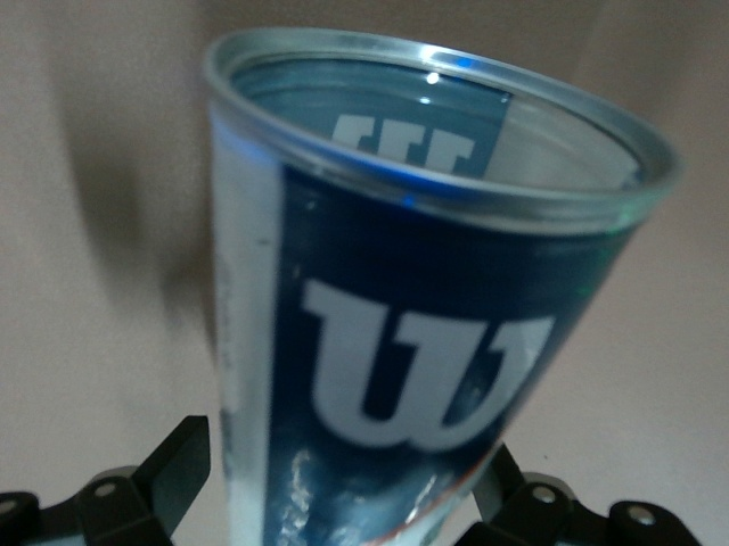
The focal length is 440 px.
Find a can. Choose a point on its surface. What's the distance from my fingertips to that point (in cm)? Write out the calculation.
Where the fingertips would meet: pixel (340, 444), depth ≈ 16.4 cm
Can: pixel (428, 205), depth ≈ 9.8 cm
Forward = object depth - fingertip depth = 9.8 - 16.4 = -6.6 cm
Right of the fingertips ≈ 2.4 cm
Down from the fingertips ≈ -7.8 cm
Distance = √(forward² + right² + down²) = √((-6.6)² + 2.4² + (-7.8)²) = 10.5 cm
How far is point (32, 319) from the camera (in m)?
0.143
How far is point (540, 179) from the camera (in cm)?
12.2
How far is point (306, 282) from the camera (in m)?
0.103
